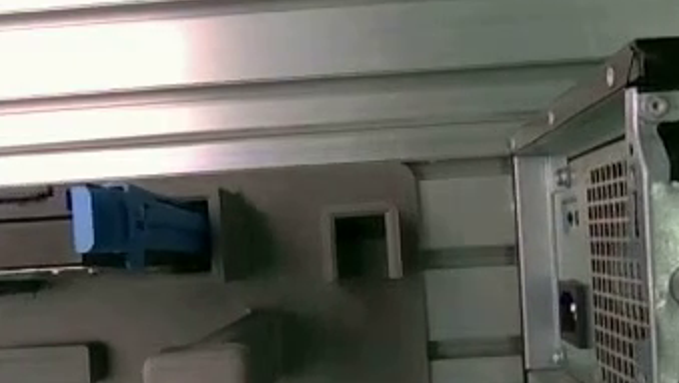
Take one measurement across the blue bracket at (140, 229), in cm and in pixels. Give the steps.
Real size ≈ 2.4 cm
Opposite edges: (140, 189), (140, 269)
Size in pixels = 269 − 189 = 80 px
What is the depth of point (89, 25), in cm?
36.1
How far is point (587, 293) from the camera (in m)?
0.287
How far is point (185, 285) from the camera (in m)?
0.348
